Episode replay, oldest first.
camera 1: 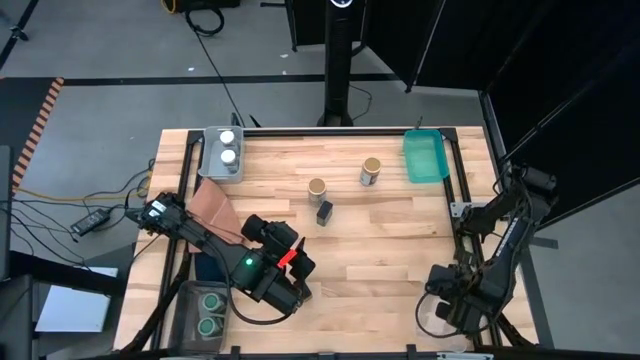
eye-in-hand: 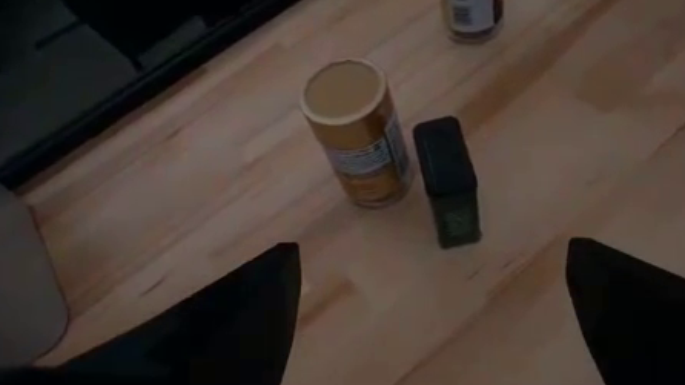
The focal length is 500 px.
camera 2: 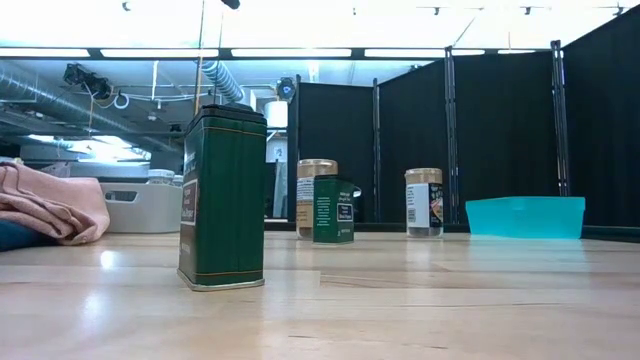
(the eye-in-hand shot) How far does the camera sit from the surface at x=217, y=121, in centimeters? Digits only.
50.0
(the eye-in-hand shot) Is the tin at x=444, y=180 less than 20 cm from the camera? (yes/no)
no
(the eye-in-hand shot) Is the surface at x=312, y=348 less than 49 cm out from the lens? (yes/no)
yes
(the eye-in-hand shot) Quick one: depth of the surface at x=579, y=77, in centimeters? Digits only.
40.8
